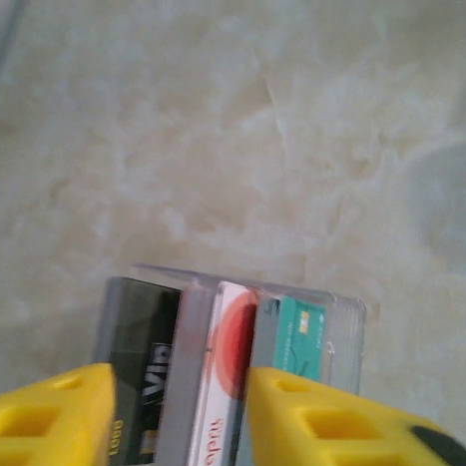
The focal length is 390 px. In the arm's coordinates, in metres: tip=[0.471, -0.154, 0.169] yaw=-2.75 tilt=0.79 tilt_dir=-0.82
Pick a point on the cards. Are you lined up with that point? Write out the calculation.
Cards: at (228, 350)
Spot straight below the gripper: (267, 366)
Offset right in the image ≈ -0.010 m
Offset up in the image ≈ 0.008 m
Image right, in the arm's axes = (cos(yaw), sin(yaw)) = (cos(-2.75), sin(-2.75)) = (-0.924, -0.382)
Image up, in the arm's axes = (-sin(yaw), cos(yaw)) = (0.382, -0.924)
Move = offset right × image right + offset up × image up = -0.010 × (-0.924, -0.382) + 0.008 × (0.382, -0.924) = (0.012, -0.004) m
Goal = tip + move = (0.471, -0.154) + (0.012, -0.004) = (0.483, -0.158) m
Distance to move = √(0.012² + (-0.004)²) = 0.013 m
Lined up (within 0.02 m)? 0.013 < 0.02, so yes
